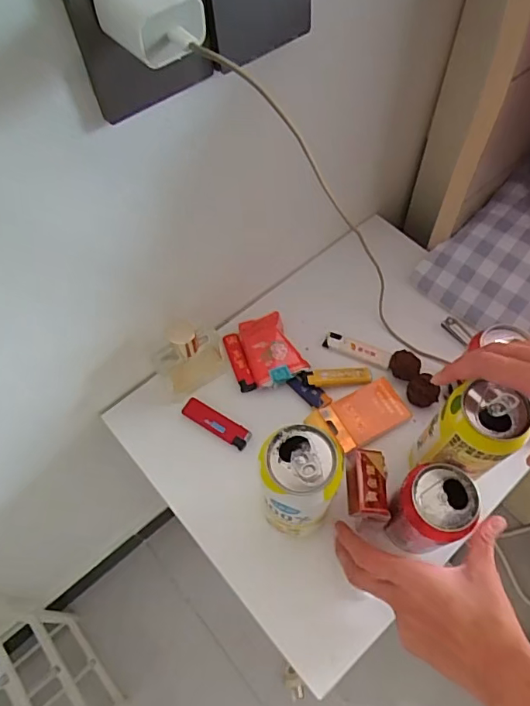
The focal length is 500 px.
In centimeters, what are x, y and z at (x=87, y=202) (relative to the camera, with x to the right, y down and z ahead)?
(-15.9, -13.5, 45.0)

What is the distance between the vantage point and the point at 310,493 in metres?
0.365

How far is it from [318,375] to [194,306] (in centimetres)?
15.9

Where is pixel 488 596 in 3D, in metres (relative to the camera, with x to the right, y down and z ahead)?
(0.174, 0.190, 0.390)

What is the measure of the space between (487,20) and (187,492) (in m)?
0.557

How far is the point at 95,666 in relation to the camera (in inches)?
33.28

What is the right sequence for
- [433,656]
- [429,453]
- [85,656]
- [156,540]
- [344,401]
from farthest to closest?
1. [156,540]
2. [85,656]
3. [344,401]
4. [429,453]
5. [433,656]

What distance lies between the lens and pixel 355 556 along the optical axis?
0.430m

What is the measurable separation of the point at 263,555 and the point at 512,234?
452mm

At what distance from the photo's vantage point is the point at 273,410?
0.562m

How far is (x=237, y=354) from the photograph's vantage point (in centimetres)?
59.1

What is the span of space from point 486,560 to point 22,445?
0.473 meters

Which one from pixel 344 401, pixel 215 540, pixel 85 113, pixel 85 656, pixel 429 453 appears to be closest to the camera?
pixel 85 113

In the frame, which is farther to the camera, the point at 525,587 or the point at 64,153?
the point at 525,587

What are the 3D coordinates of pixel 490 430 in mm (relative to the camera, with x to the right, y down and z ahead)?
(172, 59, 382)

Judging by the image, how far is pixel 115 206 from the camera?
0.450m

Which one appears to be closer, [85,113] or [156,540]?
[85,113]

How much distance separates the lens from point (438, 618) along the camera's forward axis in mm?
382

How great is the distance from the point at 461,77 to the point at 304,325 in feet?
1.040

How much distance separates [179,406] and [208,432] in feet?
0.172

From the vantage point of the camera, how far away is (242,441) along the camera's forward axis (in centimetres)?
54.6

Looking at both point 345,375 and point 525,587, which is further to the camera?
point 525,587

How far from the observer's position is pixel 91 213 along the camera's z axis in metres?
0.457
